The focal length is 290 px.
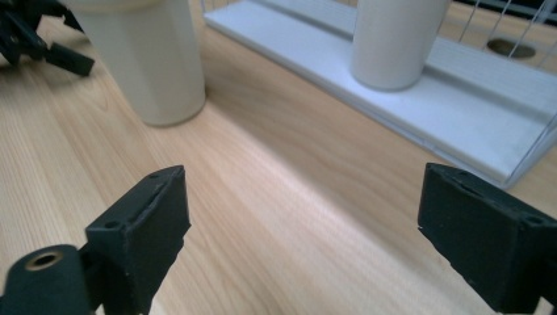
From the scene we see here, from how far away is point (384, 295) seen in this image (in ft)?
0.532

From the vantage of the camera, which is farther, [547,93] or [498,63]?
[498,63]

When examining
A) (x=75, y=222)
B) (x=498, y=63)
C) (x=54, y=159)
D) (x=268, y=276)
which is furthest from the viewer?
(x=498, y=63)

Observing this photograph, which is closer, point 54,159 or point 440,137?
point 440,137

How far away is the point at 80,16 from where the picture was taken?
0.186 m

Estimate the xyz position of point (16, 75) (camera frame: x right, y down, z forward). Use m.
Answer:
(-0.305, -0.096, 0.331)

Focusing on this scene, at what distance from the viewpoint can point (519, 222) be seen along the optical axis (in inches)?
2.42

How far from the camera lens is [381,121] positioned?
25.0 cm

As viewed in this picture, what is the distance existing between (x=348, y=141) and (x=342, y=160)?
2.3 centimetres

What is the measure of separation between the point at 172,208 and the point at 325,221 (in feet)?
0.429

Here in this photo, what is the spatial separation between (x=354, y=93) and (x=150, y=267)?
0.230 metres

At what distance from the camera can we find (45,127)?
0.878 feet

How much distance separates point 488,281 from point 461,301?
0.378 feet

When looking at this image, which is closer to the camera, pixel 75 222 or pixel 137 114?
pixel 75 222

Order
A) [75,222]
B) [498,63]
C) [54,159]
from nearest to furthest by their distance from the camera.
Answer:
[75,222], [54,159], [498,63]

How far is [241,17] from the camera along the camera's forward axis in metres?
0.376

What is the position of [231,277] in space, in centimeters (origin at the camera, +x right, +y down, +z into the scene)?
(-2.8, 7.3, 17.2)

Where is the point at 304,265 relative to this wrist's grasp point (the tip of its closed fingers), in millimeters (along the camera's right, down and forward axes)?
(7, 60, 63)

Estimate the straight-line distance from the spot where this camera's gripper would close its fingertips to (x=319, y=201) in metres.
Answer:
0.097

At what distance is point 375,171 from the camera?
8.63 inches

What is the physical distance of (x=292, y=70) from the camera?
0.309 metres

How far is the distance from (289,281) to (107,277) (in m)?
0.126

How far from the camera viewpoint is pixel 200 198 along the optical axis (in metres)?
0.209

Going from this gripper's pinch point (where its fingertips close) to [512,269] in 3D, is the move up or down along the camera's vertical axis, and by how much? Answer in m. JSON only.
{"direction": "down", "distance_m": 0.018}

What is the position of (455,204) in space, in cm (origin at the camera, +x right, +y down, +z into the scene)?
(4.9, 1.3, 7.9)

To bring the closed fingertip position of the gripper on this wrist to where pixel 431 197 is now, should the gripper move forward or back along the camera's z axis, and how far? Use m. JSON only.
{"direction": "back", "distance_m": 0.024}

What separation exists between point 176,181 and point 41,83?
34.3cm
